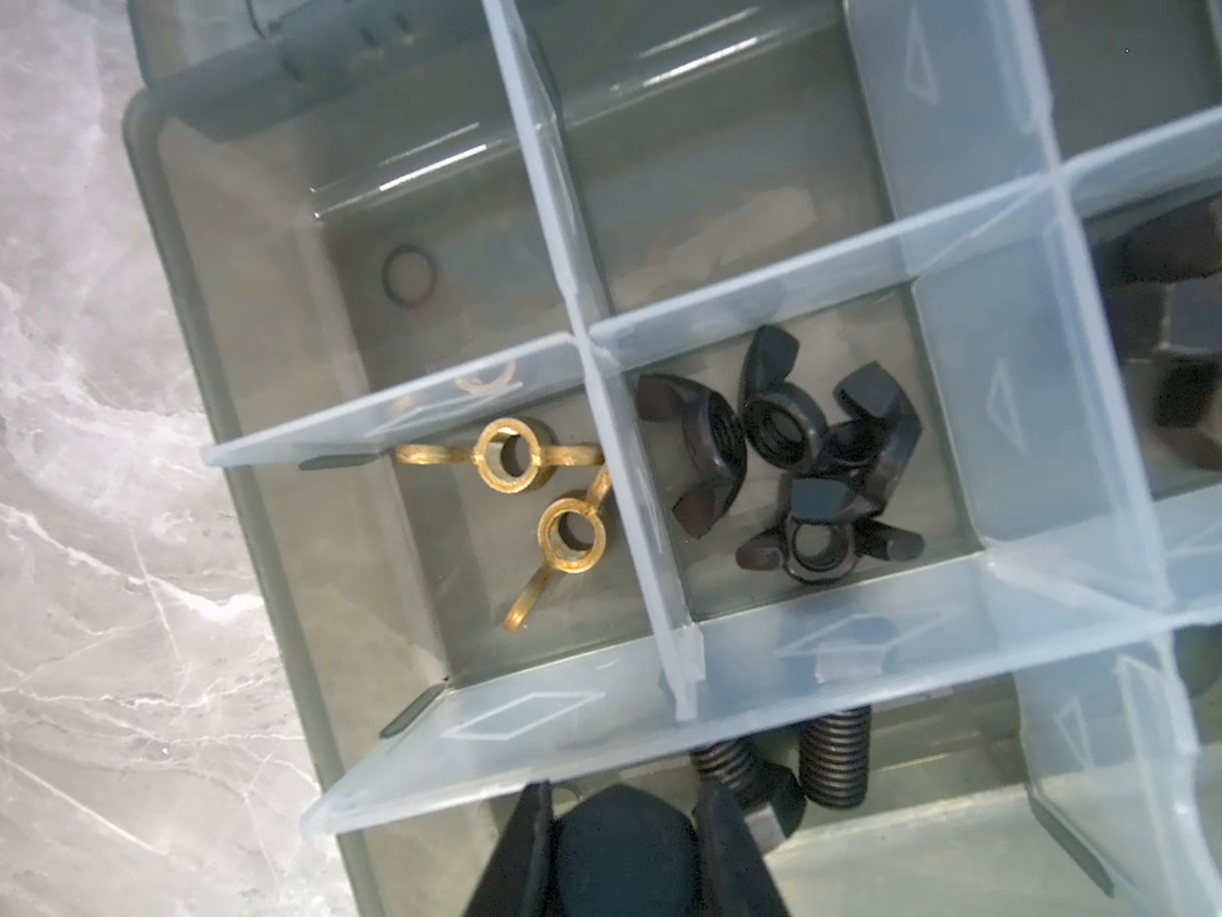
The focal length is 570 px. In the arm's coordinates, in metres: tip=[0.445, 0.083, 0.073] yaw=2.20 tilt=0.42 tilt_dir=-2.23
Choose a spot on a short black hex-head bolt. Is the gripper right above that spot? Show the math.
Short black hex-head bolt: at (625, 873)
Spot straight below the gripper: (633, 816)
Offset right in the image ≈ 0.002 m
Offset up in the image ≈ 0.004 m
Image right, in the arm's axes = (cos(yaw), sin(yaw)) = (cos(2.20), sin(2.20)) = (-0.589, 0.808)
Image up, in the arm's axes = (-sin(yaw), cos(yaw)) = (-0.808, -0.589)
Move = offset right × image right + offset up × image up = 0.002 × (-0.589, 0.808) + 0.004 × (-0.808, -0.589) = (-0.004, -0.001) m
Goal = tip + move = (0.445, 0.083) + (-0.004, -0.001) = (0.441, 0.082) m
Distance to move = √((-0.004)² + (-0.001)²) = 0.004 m
Lined up (within 0.02 m)? 0.004 < 0.02, so yes
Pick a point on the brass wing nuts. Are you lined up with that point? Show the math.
Brass wing nuts: at (488, 474)
Spot straight below the gripper: (633, 816)
Offset right in the image ≈ -0.043 m
Offset up in the image ≈ 0.052 m
Image right, in the arm's axes = (cos(yaw), sin(yaw)) = (cos(2.20), sin(2.20)) = (-0.589, 0.808)
Image up, in the arm's axes = (-sin(yaw), cos(yaw)) = (-0.808, -0.589)
Move = offset right × image right + offset up × image up = -0.043 × (-0.589, 0.808) + 0.052 × (-0.808, -0.589) = (-0.017, -0.065) m
Goal = tip + move = (0.445, 0.083) + (-0.017, -0.065) = (0.428, 0.018) m
Distance to move = √((-0.017)² + (-0.065)²) = 0.067 m
Lined up (within 0.02 m)? 0.067 ≥ 0.02, so no
